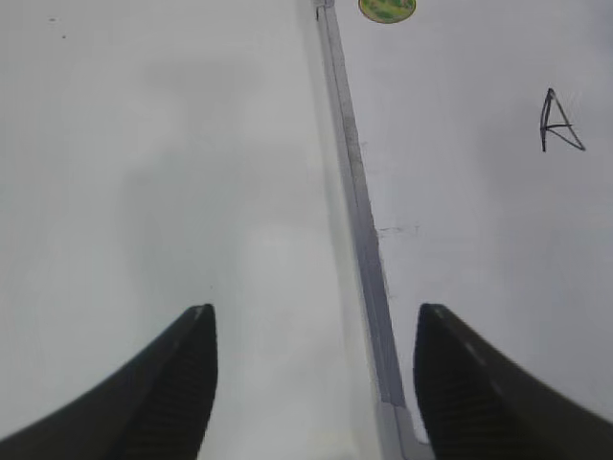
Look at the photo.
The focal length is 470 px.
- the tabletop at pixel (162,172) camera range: 40.1 cm
